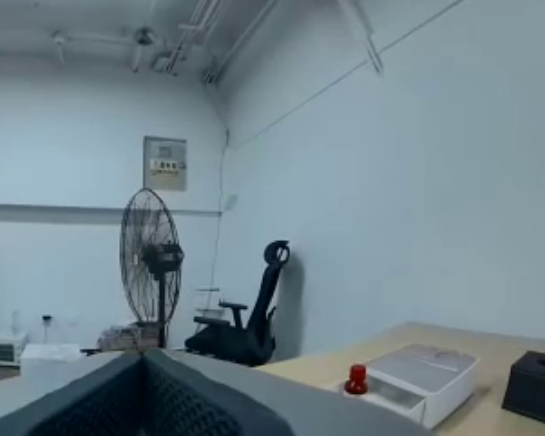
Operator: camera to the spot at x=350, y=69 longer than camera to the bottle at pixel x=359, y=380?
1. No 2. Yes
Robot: 2.
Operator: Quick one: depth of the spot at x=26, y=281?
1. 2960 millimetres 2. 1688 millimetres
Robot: 2.
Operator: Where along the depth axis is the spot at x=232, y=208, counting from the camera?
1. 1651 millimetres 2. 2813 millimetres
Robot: 2.
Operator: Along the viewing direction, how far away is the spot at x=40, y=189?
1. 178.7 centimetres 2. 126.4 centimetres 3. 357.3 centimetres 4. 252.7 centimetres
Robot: 1.
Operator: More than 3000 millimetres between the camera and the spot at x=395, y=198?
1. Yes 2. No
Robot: 2.
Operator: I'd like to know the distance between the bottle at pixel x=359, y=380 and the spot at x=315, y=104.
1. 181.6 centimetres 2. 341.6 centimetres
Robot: 1.
